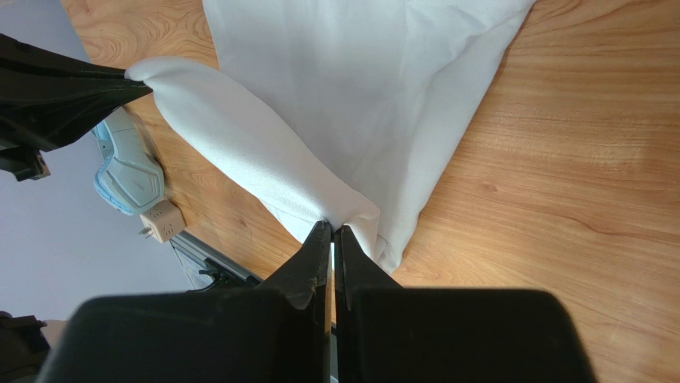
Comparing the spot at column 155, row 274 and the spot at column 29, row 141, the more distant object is the spot at column 155, row 274.
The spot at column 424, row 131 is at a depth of 21.5 cm.
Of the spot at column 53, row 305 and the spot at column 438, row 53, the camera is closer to the spot at column 438, row 53.
